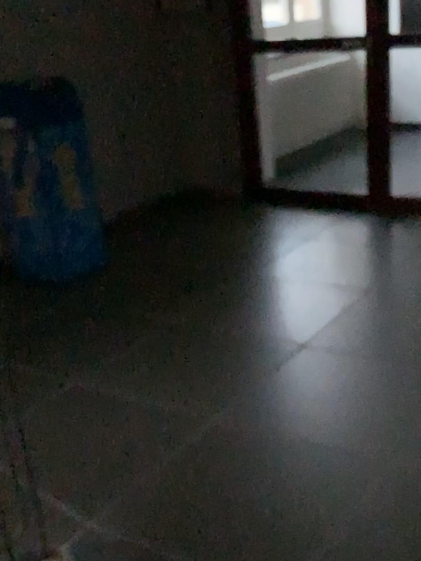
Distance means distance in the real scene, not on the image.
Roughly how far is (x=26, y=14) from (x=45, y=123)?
0.88 metres

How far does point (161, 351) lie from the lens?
350 centimetres

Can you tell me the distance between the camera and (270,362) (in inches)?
129

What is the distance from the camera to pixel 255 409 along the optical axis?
2930 mm

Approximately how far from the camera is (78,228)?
4.41m

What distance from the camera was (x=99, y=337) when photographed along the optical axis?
3721 millimetres

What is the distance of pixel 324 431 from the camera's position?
8.95 ft

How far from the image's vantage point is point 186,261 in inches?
180

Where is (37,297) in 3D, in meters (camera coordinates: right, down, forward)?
(-0.92, 0.09, 4.30)

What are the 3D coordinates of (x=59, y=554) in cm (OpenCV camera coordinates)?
(-44, 81, 232)

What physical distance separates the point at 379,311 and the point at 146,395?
3.89 feet

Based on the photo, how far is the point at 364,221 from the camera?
4945mm

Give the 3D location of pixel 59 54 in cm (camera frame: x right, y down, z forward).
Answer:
(-92, -138, 495)

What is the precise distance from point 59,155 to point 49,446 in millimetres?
1908

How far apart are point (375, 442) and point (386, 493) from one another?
29cm

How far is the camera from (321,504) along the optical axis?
2.35m
